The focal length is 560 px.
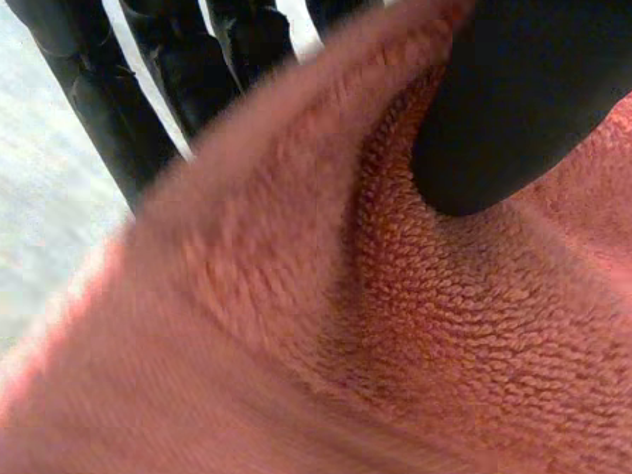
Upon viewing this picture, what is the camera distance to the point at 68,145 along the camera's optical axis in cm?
62.9

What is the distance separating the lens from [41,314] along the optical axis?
0.628 m

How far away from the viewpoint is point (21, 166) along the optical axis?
60.9 cm

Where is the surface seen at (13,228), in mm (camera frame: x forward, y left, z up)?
(609, 333, 9)

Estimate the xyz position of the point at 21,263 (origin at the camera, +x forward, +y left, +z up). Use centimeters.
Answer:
(61.5, 32.7, -3.0)

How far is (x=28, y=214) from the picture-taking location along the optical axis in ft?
2.020

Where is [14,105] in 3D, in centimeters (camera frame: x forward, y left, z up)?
(60.2, 32.9, 14.4)

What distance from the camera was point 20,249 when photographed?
61.4cm

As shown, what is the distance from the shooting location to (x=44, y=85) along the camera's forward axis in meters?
0.614

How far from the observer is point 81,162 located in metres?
0.636

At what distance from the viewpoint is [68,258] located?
25.07 inches

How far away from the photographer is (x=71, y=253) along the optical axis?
2.093ft
